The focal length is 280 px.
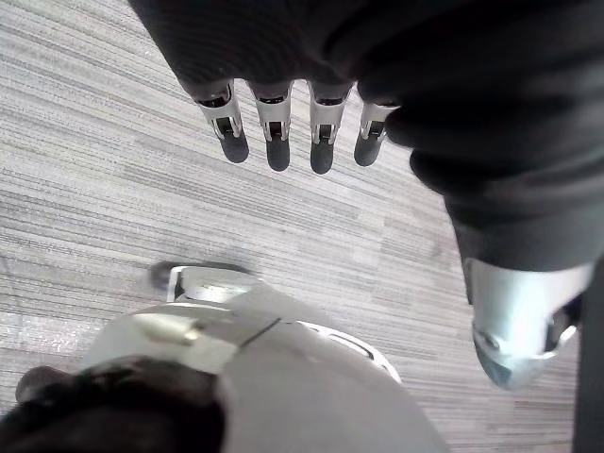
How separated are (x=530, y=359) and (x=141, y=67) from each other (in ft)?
2.348

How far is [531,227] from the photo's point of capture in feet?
0.224

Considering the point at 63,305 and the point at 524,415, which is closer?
the point at 63,305

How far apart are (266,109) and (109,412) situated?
14.5 centimetres

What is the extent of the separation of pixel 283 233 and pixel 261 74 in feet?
1.886

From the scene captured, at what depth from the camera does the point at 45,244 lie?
0.491 meters

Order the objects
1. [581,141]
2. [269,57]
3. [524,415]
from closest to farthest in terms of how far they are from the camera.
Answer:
[581,141] < [269,57] < [524,415]

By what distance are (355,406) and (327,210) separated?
1.897 ft

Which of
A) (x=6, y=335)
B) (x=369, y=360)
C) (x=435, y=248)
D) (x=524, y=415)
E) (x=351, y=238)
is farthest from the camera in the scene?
(x=524, y=415)

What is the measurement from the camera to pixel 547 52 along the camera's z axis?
4.5 cm

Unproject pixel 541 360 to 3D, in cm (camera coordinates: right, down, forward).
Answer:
(7.9, 4.3, 9.9)

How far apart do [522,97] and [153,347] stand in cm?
18.9

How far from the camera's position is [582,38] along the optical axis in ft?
0.141

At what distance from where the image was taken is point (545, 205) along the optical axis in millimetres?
63

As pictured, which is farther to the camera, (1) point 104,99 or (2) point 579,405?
(2) point 579,405

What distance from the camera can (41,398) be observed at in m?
0.124

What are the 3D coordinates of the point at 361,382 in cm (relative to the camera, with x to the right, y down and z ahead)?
(2.8, 8.2, 16.0)

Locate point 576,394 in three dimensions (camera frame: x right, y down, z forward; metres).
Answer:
(0.950, 0.573, 1.024)

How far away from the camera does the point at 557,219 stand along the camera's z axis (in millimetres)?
65

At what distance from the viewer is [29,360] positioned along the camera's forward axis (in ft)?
1.571

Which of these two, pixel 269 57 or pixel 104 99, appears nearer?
pixel 269 57

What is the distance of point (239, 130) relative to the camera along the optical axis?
144 mm

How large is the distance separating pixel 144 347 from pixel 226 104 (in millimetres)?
139
